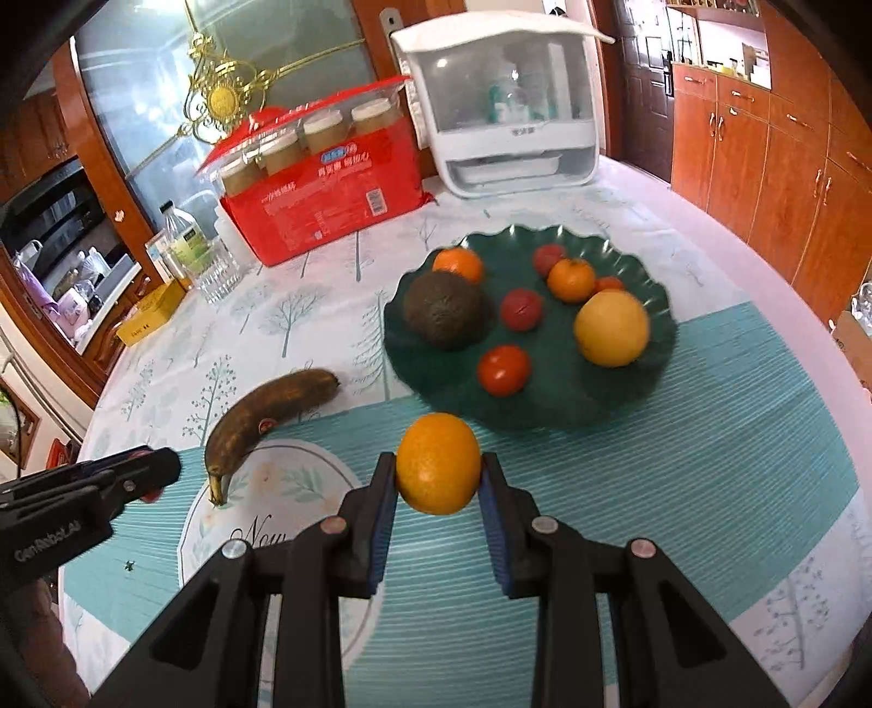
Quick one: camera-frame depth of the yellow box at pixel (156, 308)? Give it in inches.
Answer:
Around 18.4 inches
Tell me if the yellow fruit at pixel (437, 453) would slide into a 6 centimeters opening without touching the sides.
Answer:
Yes
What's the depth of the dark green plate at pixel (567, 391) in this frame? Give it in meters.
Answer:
Around 0.214 meters
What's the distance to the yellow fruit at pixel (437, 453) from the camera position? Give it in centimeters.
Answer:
Around 10.5 centimeters
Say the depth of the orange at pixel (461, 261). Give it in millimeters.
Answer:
Around 273 millimeters
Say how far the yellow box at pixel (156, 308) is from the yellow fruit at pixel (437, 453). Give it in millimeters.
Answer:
Around 674 millimeters
